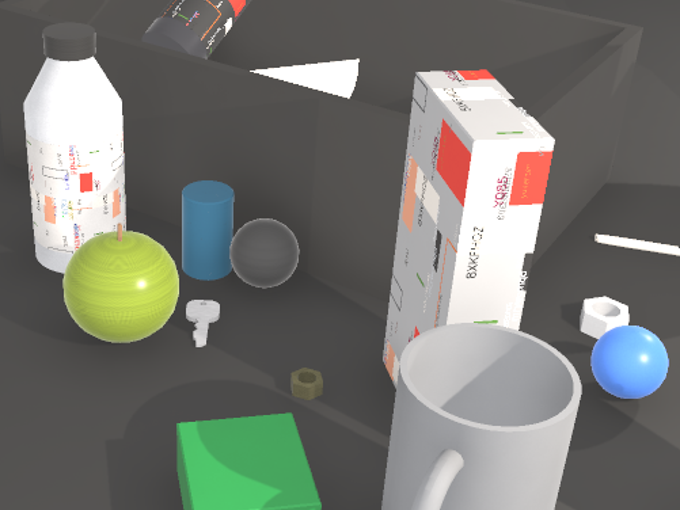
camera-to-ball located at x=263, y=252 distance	63.7 cm
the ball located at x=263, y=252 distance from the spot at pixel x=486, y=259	18.8 cm
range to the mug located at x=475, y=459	41.5 cm
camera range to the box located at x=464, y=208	46.8 cm
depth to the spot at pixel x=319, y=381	57.1 cm
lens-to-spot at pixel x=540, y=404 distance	46.8 cm
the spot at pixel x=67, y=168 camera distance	62.4 cm
